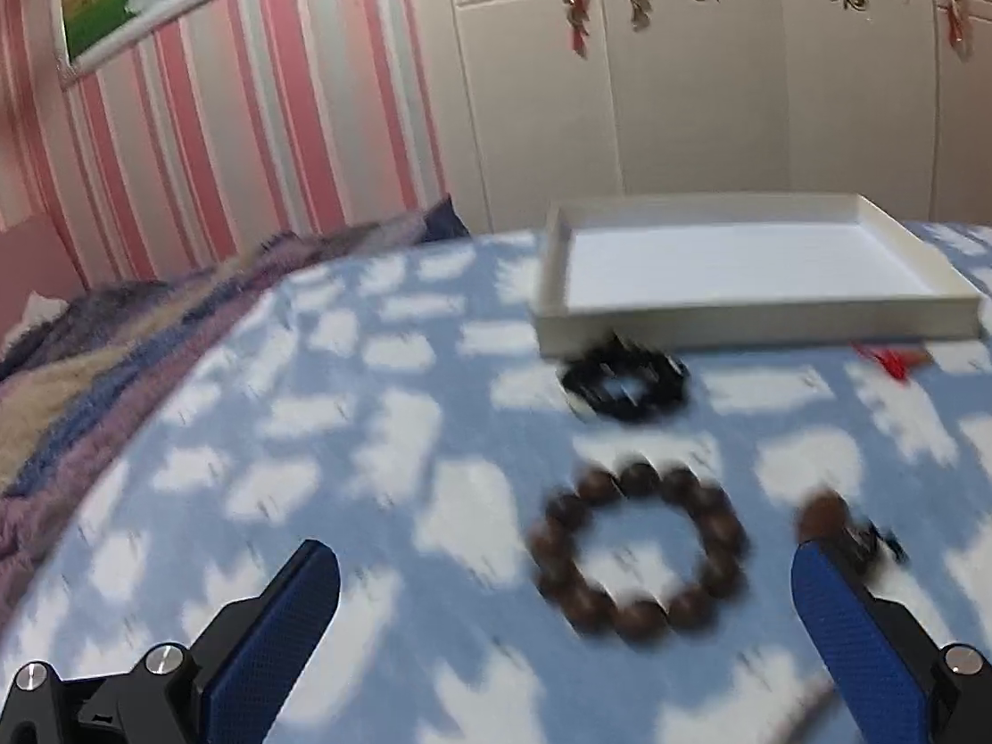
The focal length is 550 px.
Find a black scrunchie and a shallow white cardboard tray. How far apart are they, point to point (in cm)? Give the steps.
Black scrunchie: at (599, 379), depth ≈ 31.7 cm
Shallow white cardboard tray: at (713, 270), depth ≈ 44.4 cm
Difference in the image plane ≈ 14.2 cm
Depth difference = 44.4 - 31.7 = 12.7 cm
Straight-line distance = √(difference in the image plane² + depth difference²) = √(14.2² + 12.7²) = 19.1 cm
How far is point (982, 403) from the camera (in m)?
0.270
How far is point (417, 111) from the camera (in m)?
1.595
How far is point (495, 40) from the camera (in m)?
1.000
